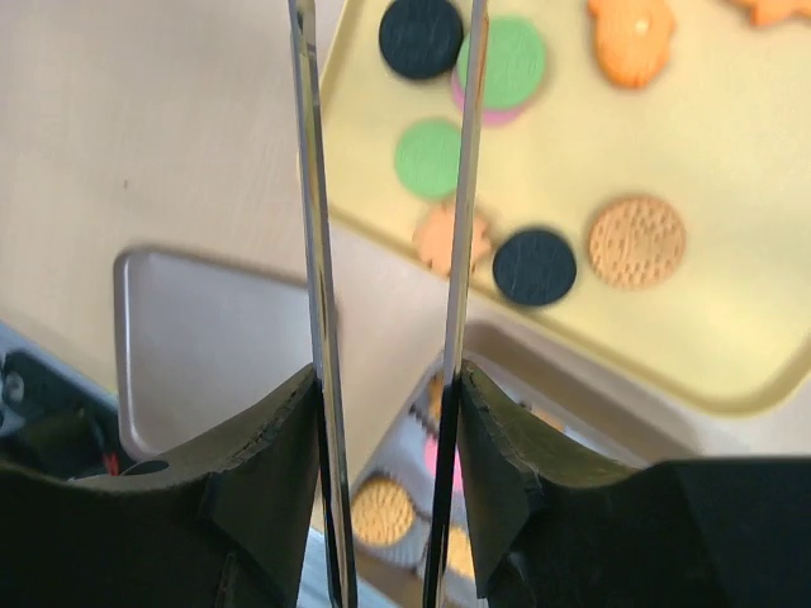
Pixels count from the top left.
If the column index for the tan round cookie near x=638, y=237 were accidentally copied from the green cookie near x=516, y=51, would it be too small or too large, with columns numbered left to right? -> too small
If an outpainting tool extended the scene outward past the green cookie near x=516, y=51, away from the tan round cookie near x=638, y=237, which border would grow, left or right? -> left
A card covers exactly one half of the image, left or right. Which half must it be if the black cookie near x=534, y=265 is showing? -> left
